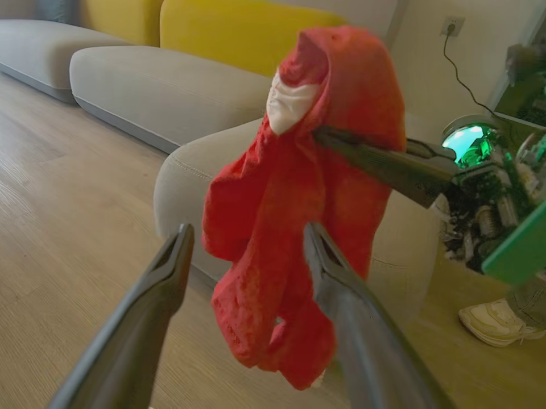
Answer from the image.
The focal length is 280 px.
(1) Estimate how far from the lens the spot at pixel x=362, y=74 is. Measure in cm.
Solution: About 16.0 cm.
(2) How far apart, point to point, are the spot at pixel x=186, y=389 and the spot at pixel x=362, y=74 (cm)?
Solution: About 61.1 cm.
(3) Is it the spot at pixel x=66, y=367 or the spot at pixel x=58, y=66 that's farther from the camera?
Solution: The spot at pixel x=58, y=66.
